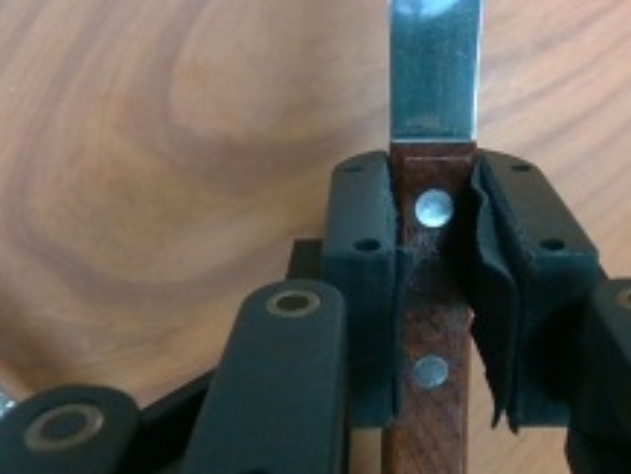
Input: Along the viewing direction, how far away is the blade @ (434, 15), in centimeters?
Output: The camera is 8.9 cm from the blade @ (434, 15).
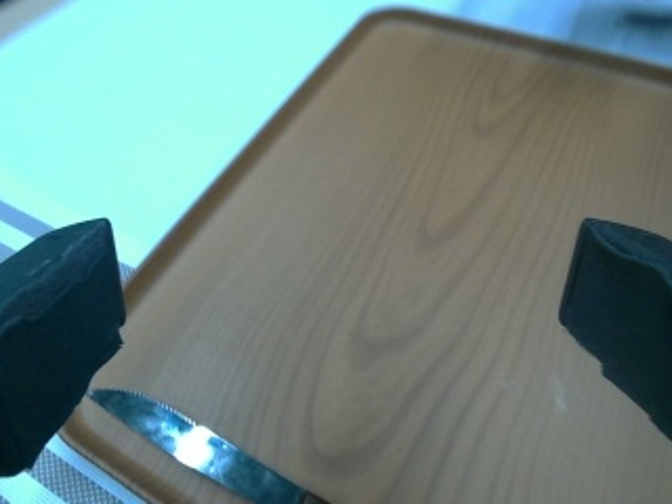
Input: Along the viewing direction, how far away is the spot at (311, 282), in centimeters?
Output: The camera is 23.7 cm from the spot at (311, 282).
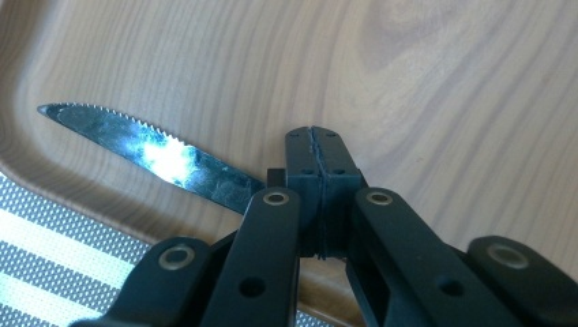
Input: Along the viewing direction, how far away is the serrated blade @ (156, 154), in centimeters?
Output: The camera is 10.7 cm from the serrated blade @ (156, 154).
